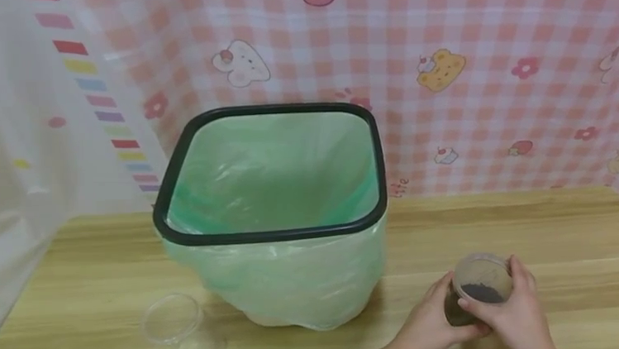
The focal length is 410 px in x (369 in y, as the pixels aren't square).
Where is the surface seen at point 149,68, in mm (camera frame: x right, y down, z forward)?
(-171, -130, 517)

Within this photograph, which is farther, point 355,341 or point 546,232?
point 546,232

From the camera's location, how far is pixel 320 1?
0.478 metres

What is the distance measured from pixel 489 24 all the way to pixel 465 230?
0.380 meters

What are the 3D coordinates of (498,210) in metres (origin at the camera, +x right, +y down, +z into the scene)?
(0.339, 0.072, 0.694)

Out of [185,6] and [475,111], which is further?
[475,111]

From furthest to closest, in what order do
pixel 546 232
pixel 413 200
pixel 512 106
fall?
pixel 413 200
pixel 546 232
pixel 512 106

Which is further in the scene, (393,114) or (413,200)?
(413,200)

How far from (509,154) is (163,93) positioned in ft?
1.700

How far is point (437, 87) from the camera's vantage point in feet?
1.835

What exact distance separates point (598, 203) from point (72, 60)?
32.93 inches

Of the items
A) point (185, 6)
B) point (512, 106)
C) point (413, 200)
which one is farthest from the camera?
point (413, 200)

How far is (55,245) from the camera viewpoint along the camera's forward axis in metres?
0.765

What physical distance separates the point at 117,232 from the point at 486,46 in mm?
640

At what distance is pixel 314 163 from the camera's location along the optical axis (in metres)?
0.555

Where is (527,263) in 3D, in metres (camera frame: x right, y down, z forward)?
(0.356, 0.162, 0.618)

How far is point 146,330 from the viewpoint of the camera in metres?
0.520

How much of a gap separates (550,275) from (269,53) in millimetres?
550

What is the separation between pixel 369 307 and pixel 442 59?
399 mm

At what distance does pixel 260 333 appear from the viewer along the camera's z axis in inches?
23.39

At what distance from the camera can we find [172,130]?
23.66 inches

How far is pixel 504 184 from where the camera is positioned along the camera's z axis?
0.706m

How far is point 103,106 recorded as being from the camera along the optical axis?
0.633m
